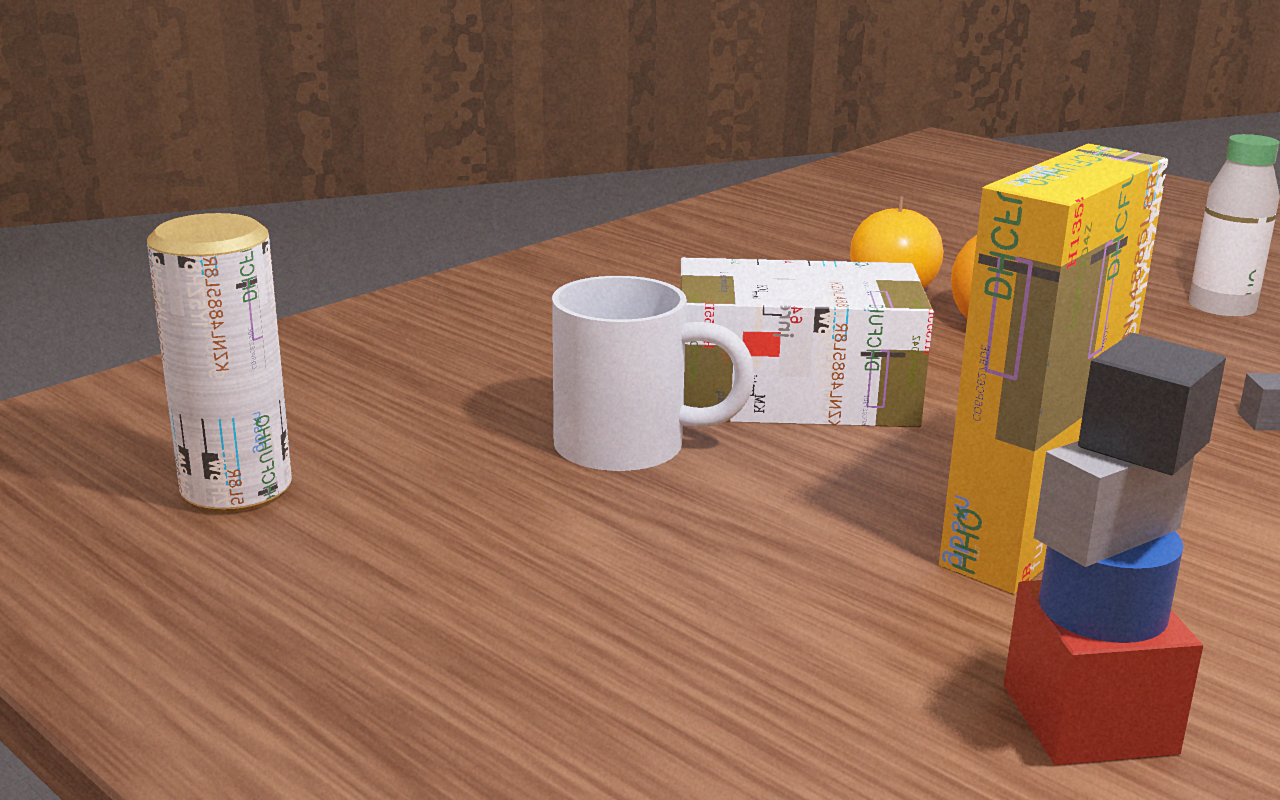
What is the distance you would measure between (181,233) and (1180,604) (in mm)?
468

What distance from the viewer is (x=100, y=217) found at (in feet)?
11.670

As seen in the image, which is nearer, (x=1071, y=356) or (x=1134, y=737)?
(x=1134, y=737)

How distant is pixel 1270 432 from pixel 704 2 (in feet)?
11.010

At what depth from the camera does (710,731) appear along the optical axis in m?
0.532

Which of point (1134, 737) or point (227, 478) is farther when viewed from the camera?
point (227, 478)

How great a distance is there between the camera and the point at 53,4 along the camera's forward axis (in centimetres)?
333.3

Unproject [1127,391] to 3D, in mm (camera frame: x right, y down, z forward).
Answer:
(163, -3, 478)

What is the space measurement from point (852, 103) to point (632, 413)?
369.2 centimetres

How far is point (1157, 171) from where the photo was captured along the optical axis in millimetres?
613

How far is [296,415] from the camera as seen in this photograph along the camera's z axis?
2.561 feet

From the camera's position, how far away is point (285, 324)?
905 mm

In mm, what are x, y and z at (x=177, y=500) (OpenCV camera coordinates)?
(-223, 49, 690)

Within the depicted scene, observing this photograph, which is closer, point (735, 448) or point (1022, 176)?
point (1022, 176)

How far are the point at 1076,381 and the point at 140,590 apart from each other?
41.1 centimetres

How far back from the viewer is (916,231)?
0.939m

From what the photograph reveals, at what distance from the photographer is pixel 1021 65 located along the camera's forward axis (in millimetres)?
4414
